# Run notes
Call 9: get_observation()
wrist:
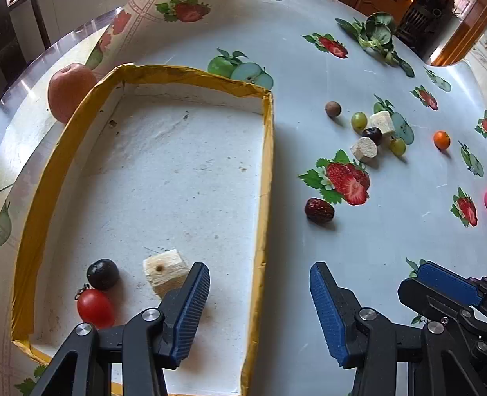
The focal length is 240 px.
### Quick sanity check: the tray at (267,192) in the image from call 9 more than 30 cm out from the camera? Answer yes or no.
No

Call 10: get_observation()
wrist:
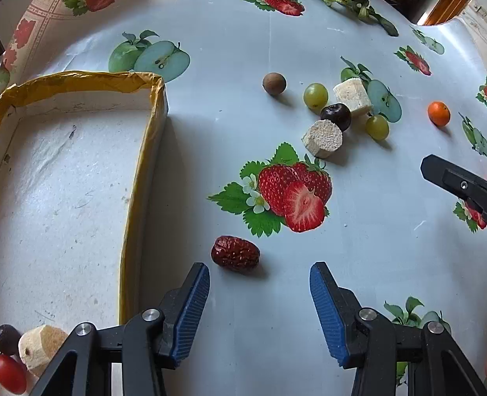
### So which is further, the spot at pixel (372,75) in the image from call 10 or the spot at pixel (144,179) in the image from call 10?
The spot at pixel (372,75) in the image from call 10

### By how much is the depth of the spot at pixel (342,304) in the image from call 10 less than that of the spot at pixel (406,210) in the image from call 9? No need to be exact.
17 cm

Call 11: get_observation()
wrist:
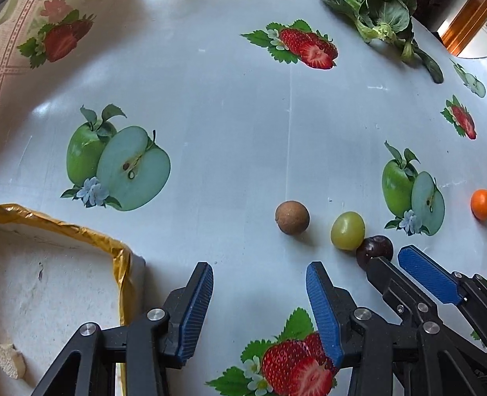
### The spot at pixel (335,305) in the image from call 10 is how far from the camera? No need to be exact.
Roughly 8 cm

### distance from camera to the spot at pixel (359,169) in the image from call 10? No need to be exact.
Roughly 20 cm

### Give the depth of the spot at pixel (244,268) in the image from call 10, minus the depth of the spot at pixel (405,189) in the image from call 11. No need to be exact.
-3 cm

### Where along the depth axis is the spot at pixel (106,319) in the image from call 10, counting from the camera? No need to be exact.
Roughly 12 cm

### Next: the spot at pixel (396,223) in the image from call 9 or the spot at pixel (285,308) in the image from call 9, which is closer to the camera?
The spot at pixel (285,308) in the image from call 9

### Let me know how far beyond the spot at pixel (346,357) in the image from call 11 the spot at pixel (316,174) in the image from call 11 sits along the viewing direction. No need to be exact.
Roughly 11 cm

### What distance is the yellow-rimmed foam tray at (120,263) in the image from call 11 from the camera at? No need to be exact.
Roughly 10 cm

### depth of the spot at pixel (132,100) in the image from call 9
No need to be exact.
Roughly 25 cm

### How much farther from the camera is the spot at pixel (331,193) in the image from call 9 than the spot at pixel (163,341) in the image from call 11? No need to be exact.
18 cm

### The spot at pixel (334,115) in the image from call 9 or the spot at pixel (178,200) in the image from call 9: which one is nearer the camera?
The spot at pixel (178,200) in the image from call 9

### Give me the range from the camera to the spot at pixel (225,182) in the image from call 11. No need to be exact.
Roughly 16 cm

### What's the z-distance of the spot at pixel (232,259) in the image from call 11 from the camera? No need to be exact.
Roughly 15 cm

